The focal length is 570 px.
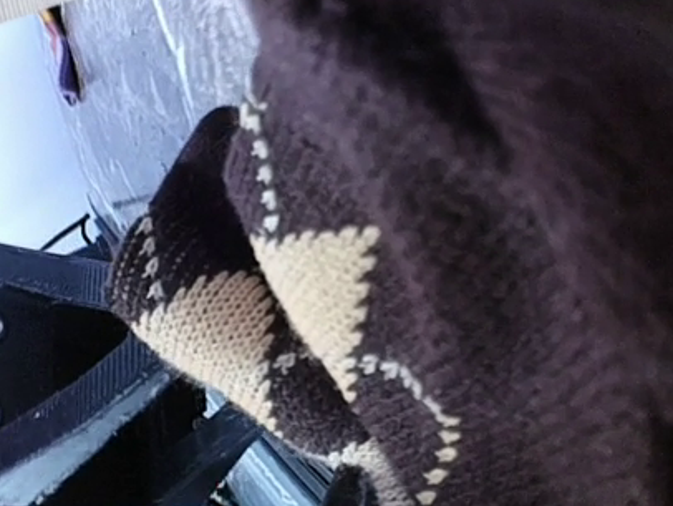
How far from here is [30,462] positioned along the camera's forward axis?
10.3 centimetres

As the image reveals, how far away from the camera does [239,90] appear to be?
11.1 cm

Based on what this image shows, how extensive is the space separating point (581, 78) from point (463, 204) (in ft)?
0.052

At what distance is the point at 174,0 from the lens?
0.125m

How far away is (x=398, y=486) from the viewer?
0.214 feet

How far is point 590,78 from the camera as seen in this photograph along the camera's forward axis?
0.143 feet

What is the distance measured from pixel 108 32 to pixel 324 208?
7.58 inches

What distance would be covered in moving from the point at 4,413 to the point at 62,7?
305 millimetres

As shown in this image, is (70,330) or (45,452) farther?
(70,330)

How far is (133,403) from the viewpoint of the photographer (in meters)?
0.102

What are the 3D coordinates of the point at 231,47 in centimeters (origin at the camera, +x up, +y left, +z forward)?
(4.0, 2.1, 10.6)

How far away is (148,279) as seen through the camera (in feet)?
0.263

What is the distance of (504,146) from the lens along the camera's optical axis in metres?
0.049

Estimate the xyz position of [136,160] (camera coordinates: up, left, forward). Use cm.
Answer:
(4.3, 9.4, 25.4)

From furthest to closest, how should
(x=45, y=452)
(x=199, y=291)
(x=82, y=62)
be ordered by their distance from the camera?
(x=82, y=62), (x=45, y=452), (x=199, y=291)

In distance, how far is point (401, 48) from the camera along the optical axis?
5.3 cm

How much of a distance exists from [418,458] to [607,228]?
34 mm

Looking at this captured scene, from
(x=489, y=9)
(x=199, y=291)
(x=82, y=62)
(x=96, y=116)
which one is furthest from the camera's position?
(x=96, y=116)

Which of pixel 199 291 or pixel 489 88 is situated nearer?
pixel 489 88

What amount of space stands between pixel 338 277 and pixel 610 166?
32mm

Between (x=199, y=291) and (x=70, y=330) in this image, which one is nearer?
(x=199, y=291)

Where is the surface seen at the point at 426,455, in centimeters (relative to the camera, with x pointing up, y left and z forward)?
(-2.3, -1.0, 6.1)
